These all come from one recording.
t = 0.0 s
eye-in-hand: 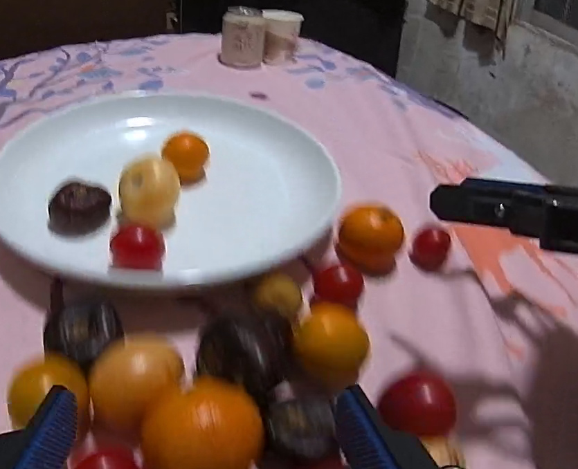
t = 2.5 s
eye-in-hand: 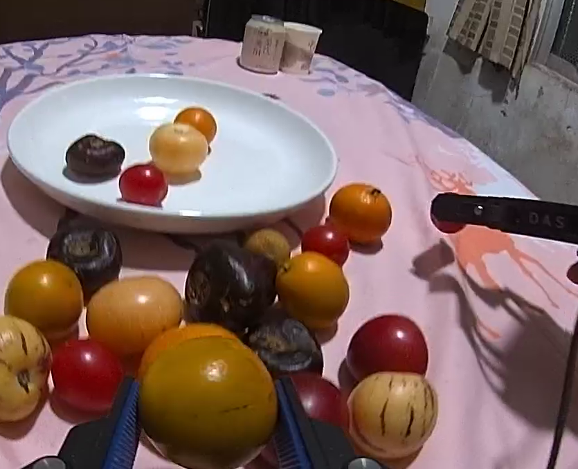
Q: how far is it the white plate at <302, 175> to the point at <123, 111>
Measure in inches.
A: 7.3 in
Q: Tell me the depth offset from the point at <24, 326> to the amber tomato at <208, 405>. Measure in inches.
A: -1.5 in
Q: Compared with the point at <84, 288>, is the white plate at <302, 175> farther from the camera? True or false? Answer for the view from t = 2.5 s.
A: true
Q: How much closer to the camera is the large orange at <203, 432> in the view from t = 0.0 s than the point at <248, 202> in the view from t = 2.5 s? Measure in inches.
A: 6.6 in
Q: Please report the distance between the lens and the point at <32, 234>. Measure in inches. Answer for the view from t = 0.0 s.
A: 9.2 in
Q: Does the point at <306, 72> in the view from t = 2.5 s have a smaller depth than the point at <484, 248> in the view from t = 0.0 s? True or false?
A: false
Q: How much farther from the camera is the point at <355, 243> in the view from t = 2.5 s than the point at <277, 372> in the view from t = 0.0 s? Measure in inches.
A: 5.3 in
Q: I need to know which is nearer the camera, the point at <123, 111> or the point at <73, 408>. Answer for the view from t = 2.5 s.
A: the point at <73, 408>
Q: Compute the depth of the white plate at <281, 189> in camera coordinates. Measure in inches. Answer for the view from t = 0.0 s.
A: 13.2 in
